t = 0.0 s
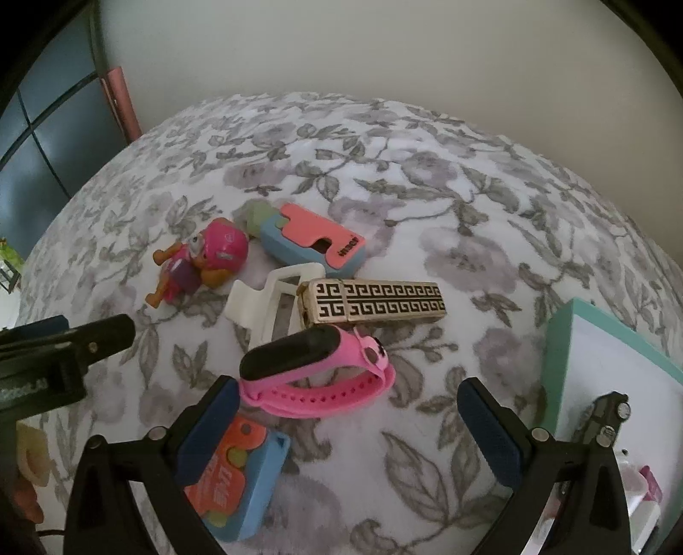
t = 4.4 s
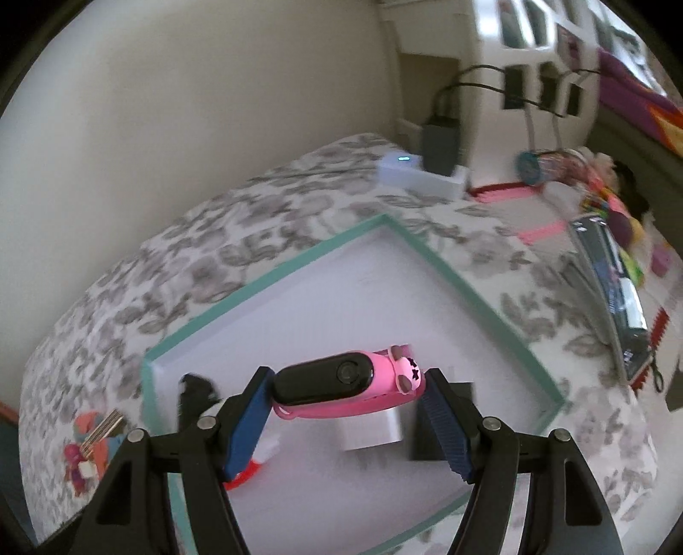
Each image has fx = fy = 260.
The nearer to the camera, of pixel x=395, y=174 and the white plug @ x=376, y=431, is the white plug @ x=376, y=431.
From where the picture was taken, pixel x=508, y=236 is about 247 mm away.
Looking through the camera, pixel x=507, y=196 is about 295 mm away.
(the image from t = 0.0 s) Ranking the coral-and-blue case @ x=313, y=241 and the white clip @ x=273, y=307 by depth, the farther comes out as the coral-and-blue case.
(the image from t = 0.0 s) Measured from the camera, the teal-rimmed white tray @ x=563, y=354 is 106 mm away.
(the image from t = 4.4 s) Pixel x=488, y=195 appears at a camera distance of 296 mm.
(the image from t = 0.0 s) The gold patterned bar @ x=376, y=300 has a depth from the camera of 121 mm.
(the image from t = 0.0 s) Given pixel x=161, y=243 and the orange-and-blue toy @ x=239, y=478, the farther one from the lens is pixel x=161, y=243.
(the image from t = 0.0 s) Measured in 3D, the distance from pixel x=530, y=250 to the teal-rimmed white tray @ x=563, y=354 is 102 mm.
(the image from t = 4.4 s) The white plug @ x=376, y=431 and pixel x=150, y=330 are 294 mm apart.
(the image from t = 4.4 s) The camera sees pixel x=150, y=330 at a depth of 263 mm.
